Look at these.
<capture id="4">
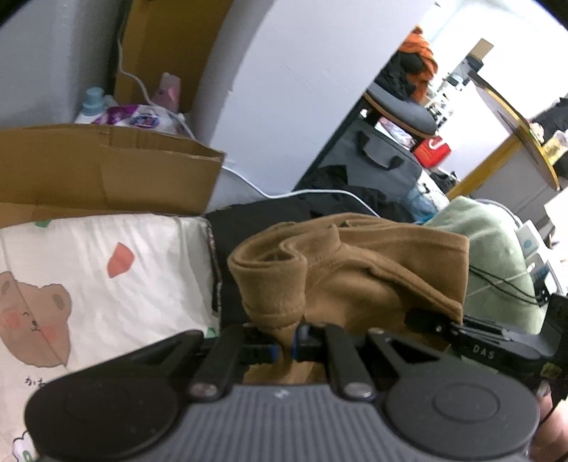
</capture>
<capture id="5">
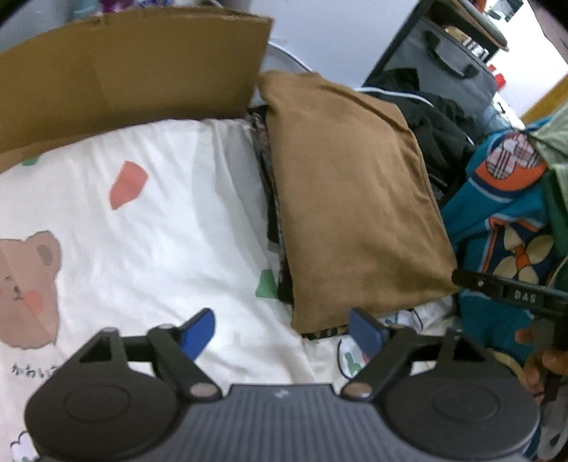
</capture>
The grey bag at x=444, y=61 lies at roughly four hundred thirty-six millimetres from the camera.
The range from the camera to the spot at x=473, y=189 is three hundred two millimetres.
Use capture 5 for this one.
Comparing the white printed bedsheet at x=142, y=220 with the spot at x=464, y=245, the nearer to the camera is the white printed bedsheet at x=142, y=220.
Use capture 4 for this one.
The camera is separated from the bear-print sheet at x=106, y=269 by four hundred three millimetres.
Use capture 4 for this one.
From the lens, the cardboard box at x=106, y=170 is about three hundred seventy-nine millimetres away.
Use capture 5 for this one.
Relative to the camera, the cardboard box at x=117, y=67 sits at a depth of two hundred thirty-three millimetres.
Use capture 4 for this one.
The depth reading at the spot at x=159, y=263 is four hundred sixty-one millimetres.
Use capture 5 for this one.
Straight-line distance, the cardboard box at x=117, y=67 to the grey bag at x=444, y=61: six hundred seventy-nine millimetres.
